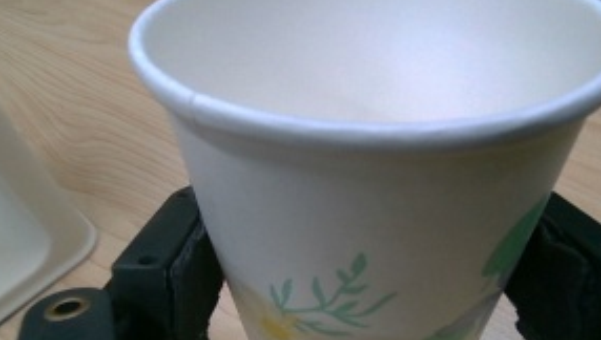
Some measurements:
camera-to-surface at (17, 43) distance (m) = 0.375
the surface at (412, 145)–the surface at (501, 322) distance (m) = 0.156
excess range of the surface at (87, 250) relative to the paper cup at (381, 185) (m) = 0.167
